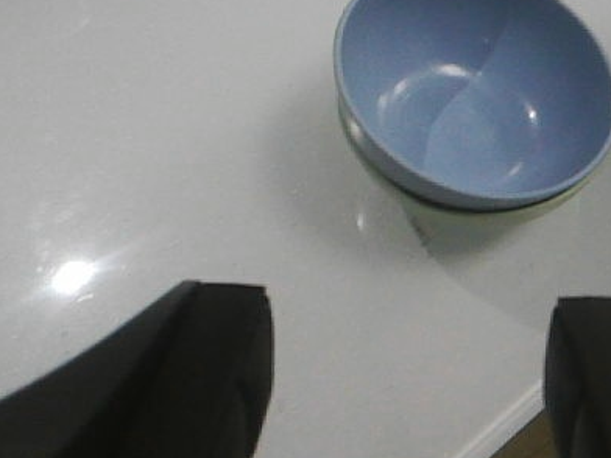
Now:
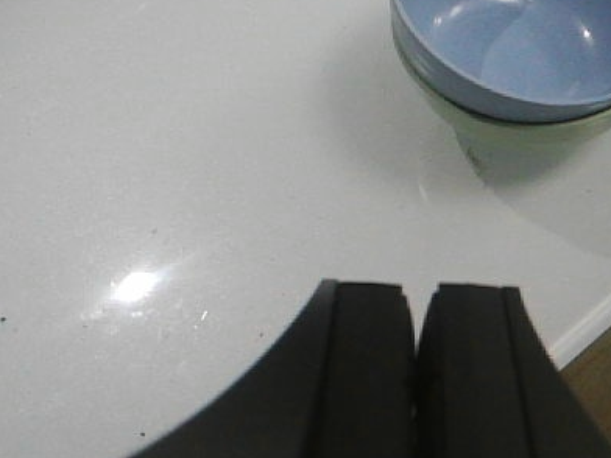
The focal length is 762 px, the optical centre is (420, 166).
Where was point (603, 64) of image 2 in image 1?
[546, 141]
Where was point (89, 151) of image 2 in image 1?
[21, 211]
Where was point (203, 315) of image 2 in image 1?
hidden
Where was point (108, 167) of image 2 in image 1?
[41, 229]
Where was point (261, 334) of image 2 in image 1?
hidden
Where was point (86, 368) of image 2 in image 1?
hidden
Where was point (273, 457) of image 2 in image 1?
on the gripper
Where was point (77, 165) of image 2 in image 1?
[8, 226]
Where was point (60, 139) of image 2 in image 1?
out of view
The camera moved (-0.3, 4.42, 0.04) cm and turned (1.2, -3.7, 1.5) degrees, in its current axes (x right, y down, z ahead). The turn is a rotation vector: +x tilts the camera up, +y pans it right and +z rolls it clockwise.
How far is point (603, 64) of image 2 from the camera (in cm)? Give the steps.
In image 1: (546, 141)
Lens distortion: small
With the camera's turn undone = (546, 141) rotated by (-1.2, 3.7, -1.5) degrees = (597, 153)
Shift in y = 153 - 64 = 89 px
Pixels from centre = 153 - 166 = -13 px
Depth = (focal length * move down - pixels from centre * move ahead) / shift = (762 * 4.42 - (-13) * 0.04) / 89 = (3368.04 - (-0.52)) / 89 = 3368.56 / 89 = 37.8 cm
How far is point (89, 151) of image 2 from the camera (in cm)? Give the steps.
In image 1: (21, 211)
Lens distortion: small
With the camera's turn undone = (21, 211) rotated by (-1.2, 3.7, -1.5) degrees = (83, 235)
Shift in y = 235 - 151 = 84 px
Pixels from centre = 235 - 166 = 69 px
Depth = (focal length * move down - pixels from centre * move ahead) / shift = (762 * 4.42 - 69 * 0.04) / 84 = (3368.04 - 2.76) / 84 = 3365.28 / 84 = 40.1 cm
